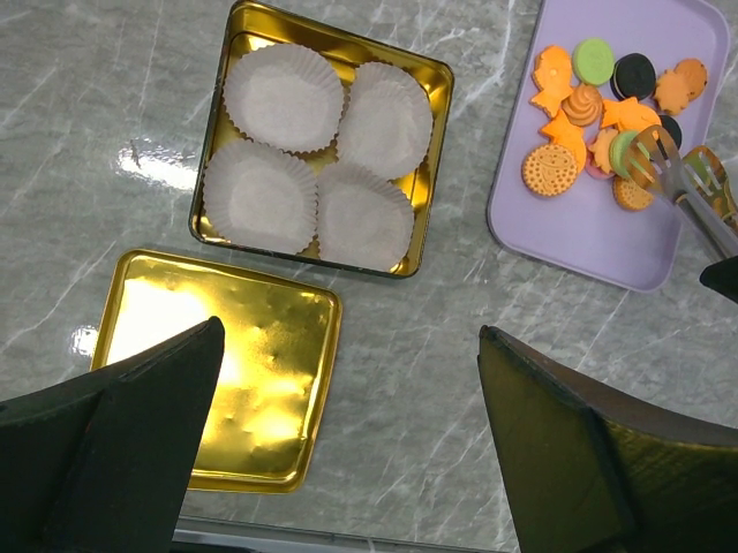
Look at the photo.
The estimated distance from the point at 492,459 to the gold tin at 429,138 is 0.31 m.
Of the lilac tray at 577,230 and the gold tin at 429,138, the camera is farther from the lilac tray.
Seen from the camera, of the point at 492,459 and the point at 290,290 the further one is the point at 492,459.
The additional distance from the camera to the cookies at 577,115, beyond the point at 66,270, is 0.09 m.
As far as I can tell, the point at 390,31 is 0.39 m from the camera.
